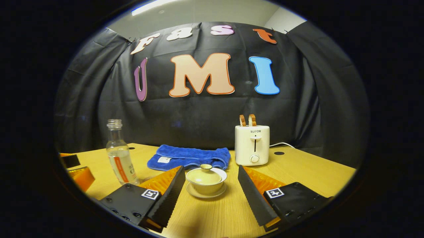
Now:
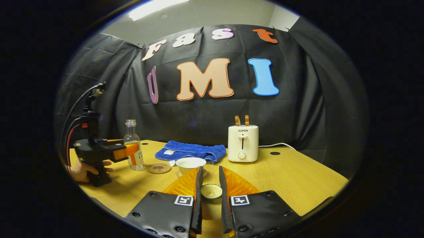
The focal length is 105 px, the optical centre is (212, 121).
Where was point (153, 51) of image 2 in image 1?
[144, 45]
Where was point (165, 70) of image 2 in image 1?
[155, 64]
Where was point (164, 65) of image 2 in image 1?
[155, 58]
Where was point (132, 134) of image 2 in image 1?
[117, 140]
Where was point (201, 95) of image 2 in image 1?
[198, 91]
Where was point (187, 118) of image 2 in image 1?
[181, 118]
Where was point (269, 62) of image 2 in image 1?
[269, 61]
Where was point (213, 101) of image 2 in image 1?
[211, 99]
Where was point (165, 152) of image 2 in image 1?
[159, 160]
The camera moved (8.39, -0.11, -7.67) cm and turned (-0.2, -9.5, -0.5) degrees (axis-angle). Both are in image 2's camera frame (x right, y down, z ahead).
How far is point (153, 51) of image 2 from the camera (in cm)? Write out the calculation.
Match in image 1: (144, 45)
Lens distortion: too large to triangulate
Depth ~ 75.7 cm
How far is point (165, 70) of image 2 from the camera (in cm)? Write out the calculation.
Match in image 1: (155, 64)
Lens distortion: too large to triangulate
Depth ~ 69.3 cm
